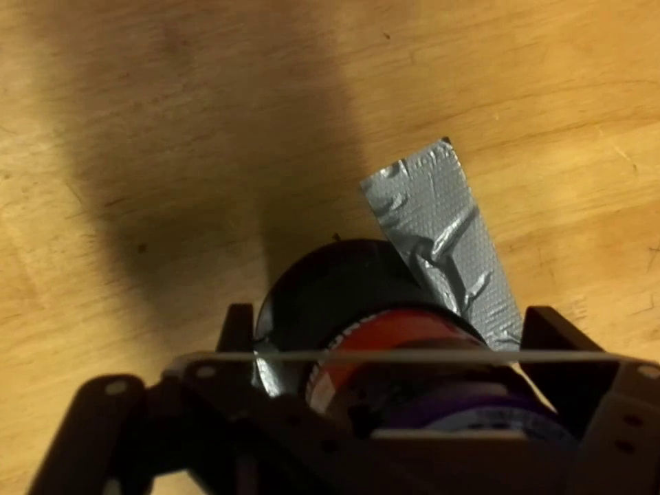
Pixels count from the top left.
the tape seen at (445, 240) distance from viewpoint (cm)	25.5
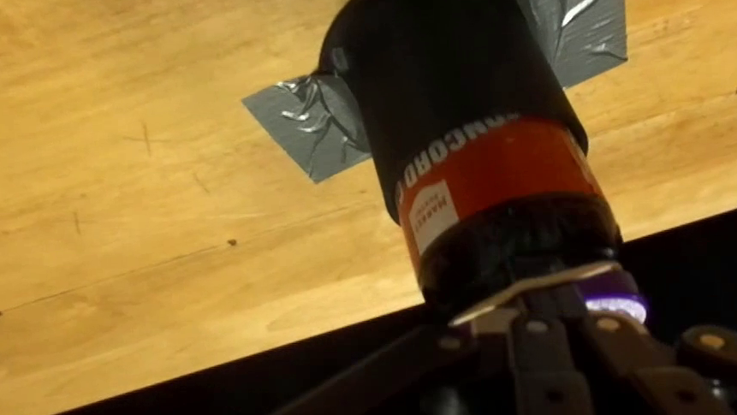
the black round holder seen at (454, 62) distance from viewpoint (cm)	20.6
